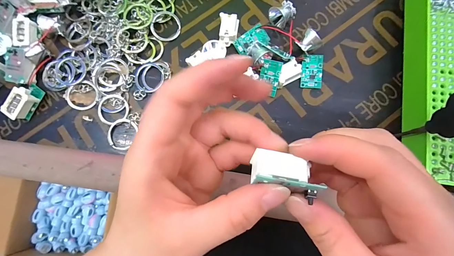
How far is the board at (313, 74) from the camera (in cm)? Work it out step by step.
Edge pixels: (313, 54), (310, 88)
Physical size: about 3.3 cm
Size in the image = sqrt((313 - 310)^2 + (88 - 54)^2) = 34 px
Focal length: about 250 px
Depth = focal length * physical size / size in the image = 250 * 3.3 / 34 = 24.3 cm
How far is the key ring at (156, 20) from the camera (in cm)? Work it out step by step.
Edge pixels: (149, 27), (181, 27)
Physical size: about 3.2 cm
Size in the image = 181 - 149 = 32 px
Depth = focal length * physical size / size in the image = 250 * 3.2 / 32 = 25.0 cm
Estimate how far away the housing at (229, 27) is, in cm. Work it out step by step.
Edge pixels: (228, 14), (227, 46)
Physical size: about 3.3 cm
Size in the image = sqrt((228 - 227)^2 + (46 - 14)^2) = 32 px
Depth = focal length * physical size / size in the image = 250 * 3.3 / 32 = 25.8 cm
